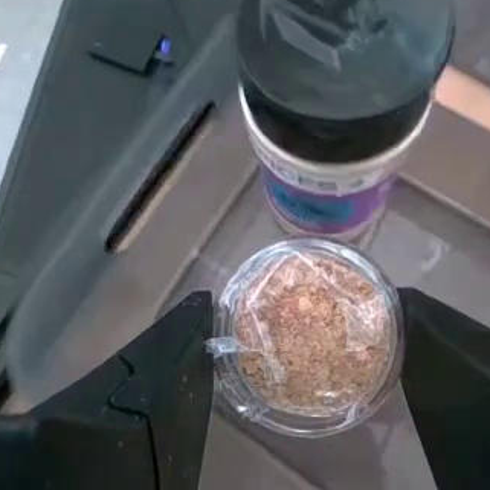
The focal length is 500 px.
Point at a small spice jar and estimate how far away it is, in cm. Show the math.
Location: (306, 345)
Edges: (305, 238), (305, 435)
Apparent size = 435 - 238 = 197 px
Real size: about 3.9 cm
Depth = focal length * real size / apparent size = 500 * 3.9 / 197 = 9.9 cm
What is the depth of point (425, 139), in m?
0.21
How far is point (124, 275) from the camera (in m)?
0.21
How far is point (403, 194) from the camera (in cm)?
20.5
